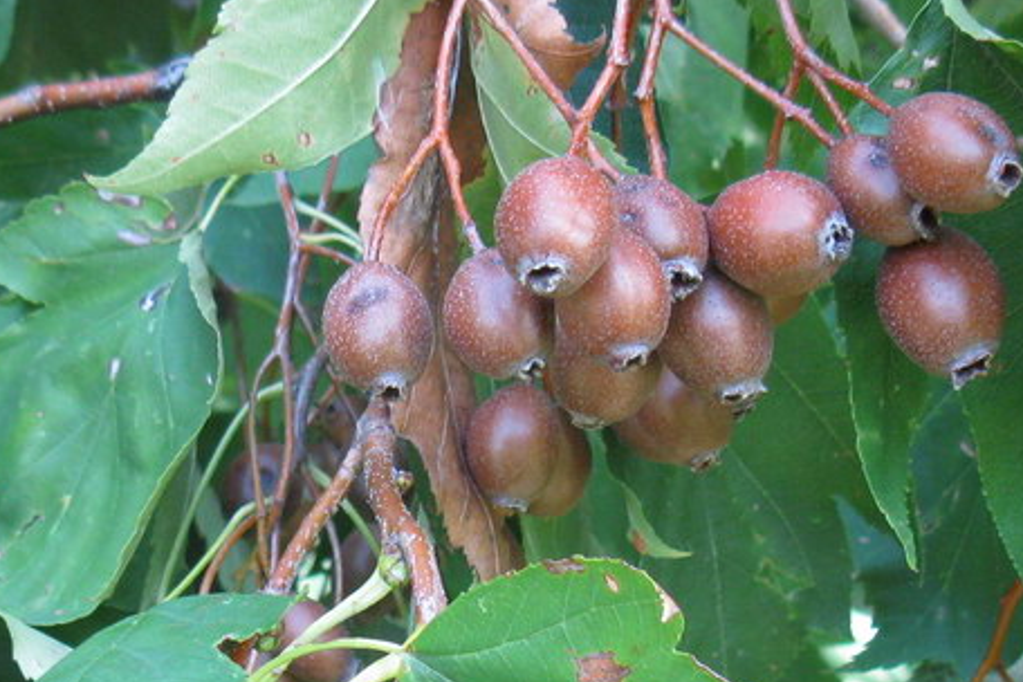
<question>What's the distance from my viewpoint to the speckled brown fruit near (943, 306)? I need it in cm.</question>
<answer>26.9 centimeters</answer>
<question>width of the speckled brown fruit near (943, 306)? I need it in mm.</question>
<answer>12 millimeters</answer>
